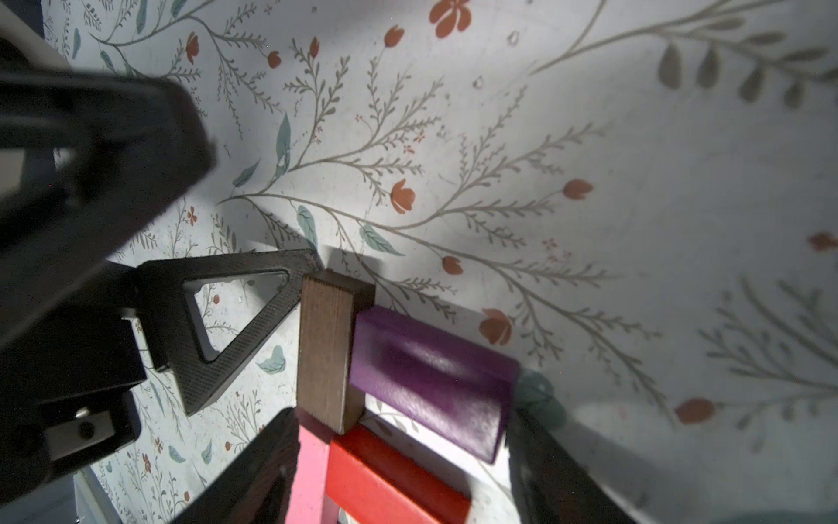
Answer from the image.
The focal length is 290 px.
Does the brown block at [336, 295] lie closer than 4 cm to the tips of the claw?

no

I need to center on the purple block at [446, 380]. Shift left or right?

right

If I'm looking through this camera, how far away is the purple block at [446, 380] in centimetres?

9.5 cm

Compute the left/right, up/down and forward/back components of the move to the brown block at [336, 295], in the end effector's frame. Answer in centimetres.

left: 2.9 cm, up: 2.2 cm, forward: 3.6 cm

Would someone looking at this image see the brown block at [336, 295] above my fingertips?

yes

